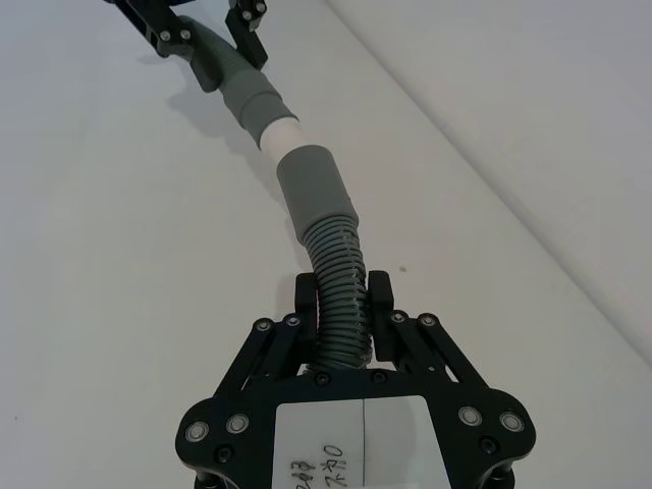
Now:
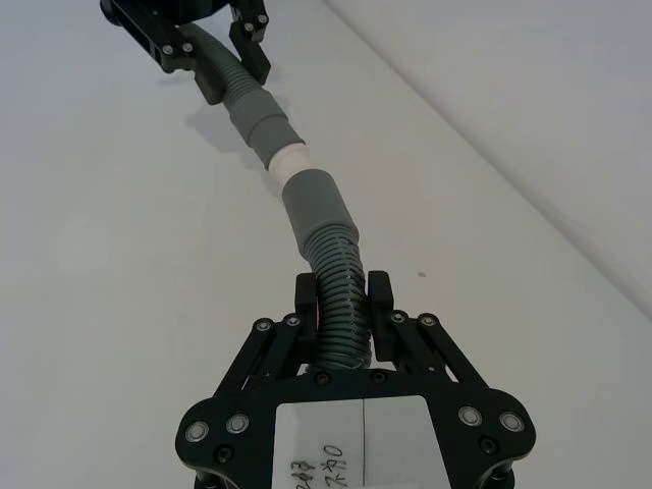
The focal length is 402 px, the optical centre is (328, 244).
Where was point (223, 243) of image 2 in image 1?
[210, 233]
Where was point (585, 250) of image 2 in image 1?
[553, 254]
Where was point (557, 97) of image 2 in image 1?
[539, 107]
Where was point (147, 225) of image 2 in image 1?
[131, 211]
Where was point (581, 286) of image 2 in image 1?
[548, 289]
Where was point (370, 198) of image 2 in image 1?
[356, 194]
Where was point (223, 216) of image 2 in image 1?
[210, 205]
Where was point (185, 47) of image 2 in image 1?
[183, 34]
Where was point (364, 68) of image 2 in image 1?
[353, 61]
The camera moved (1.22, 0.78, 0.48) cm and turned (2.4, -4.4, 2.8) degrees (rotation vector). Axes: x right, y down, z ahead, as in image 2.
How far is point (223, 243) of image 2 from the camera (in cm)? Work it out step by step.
Match in image 1: (210, 233)
Lens distortion: small
Corrected for the turn = (210, 233) rotated by (-2.4, 4.4, -2.8) degrees = (243, 255)
Shift in x = 243 - 223 = 20 px
Pixels from centre = 243 - 328 = -85 px
Depth = (focal length * move right - pixels from centre * move ahead) / shift = (402 * 1.22 - (-85) * 0.48) / 20 = (490.44 - (-40.8)) / 20 = 531.24 / 20 = 26.6 cm
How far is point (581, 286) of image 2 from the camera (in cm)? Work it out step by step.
Match in image 1: (548, 289)
Lens distortion: small
Corrected for the turn = (548, 289) rotated by (-2.4, 4.4, -2.8) degrees = (594, 297)
Shift in x = 594 - 581 = 13 px
Pixels from centre = 594 - 328 = 266 px
Depth = (focal length * move right - pixels from centre * move ahead) / shift = (402 * 1.22 - 266 * 0.48) / 13 = (490.44 - 127.68) / 13 = 362.76 / 13 = 27.9 cm
